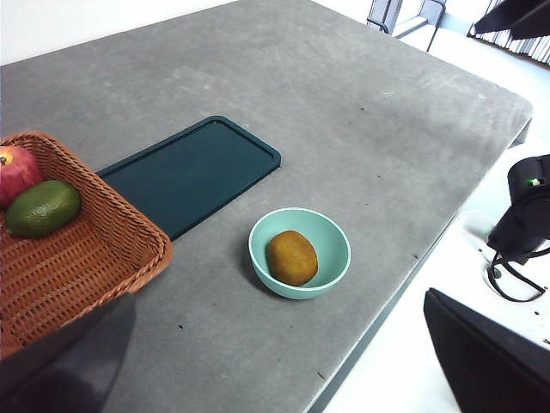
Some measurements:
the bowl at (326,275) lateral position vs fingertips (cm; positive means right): +5.3
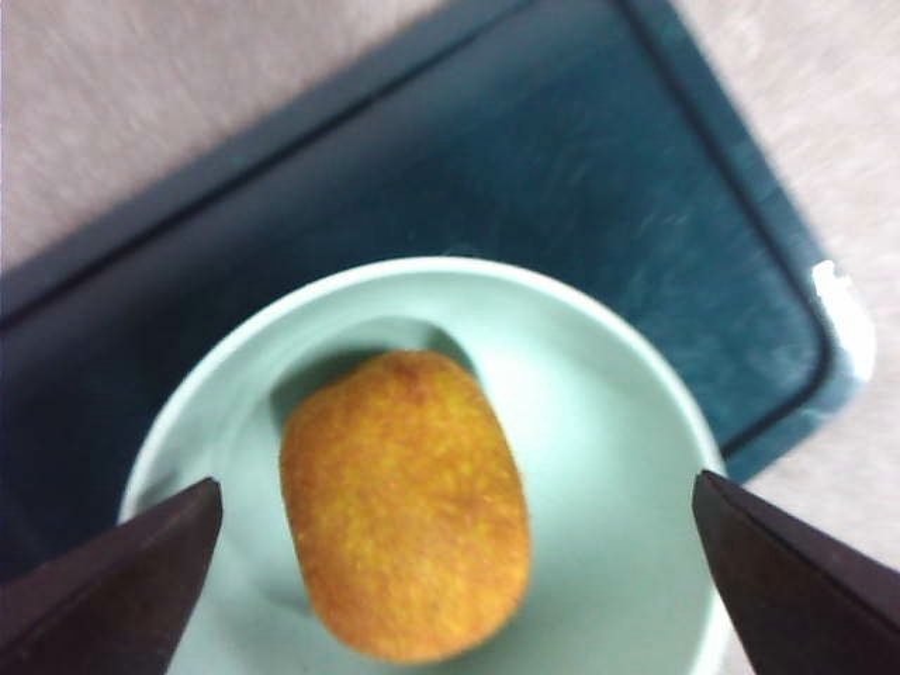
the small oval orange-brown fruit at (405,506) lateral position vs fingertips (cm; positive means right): -1.3
